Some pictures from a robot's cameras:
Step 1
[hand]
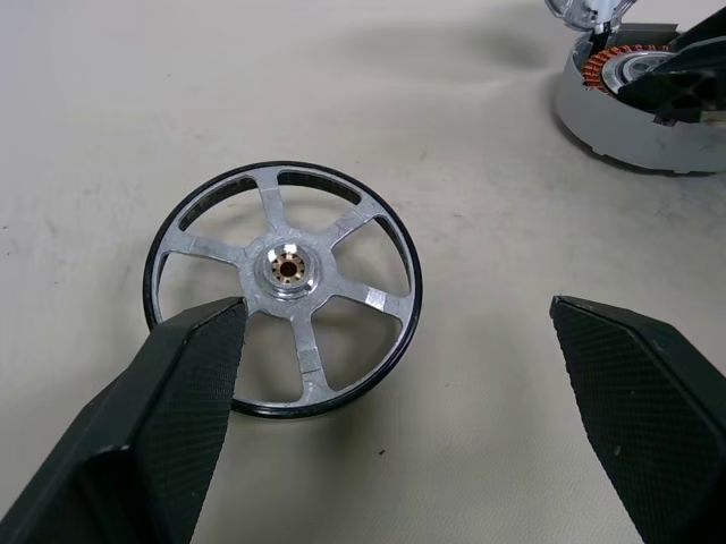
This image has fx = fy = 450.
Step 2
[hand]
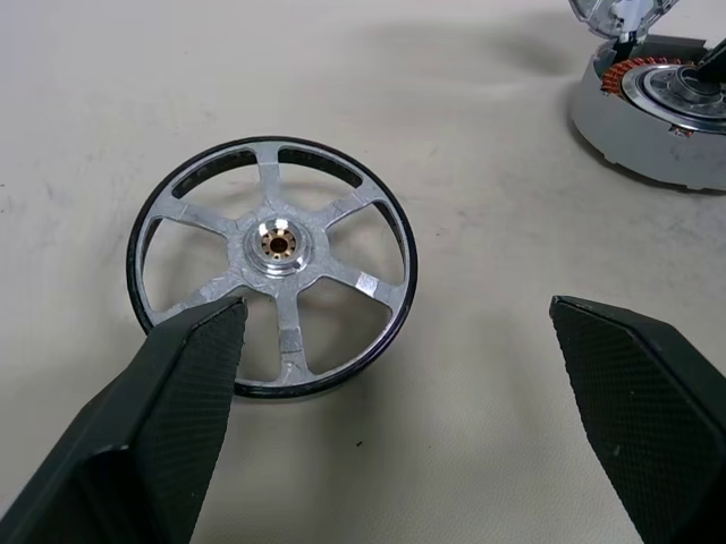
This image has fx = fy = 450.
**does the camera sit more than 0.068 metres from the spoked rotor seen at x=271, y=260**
yes

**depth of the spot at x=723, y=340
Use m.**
0.140

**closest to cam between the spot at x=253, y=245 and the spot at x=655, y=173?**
spot at x=253, y=245

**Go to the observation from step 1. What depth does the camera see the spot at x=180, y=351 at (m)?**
0.068

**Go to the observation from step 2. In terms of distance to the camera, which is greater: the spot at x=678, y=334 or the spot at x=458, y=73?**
spot at x=458, y=73

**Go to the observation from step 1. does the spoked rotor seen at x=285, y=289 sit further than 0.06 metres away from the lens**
yes

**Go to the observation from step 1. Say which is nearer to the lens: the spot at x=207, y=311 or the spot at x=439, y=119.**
spot at x=207, y=311

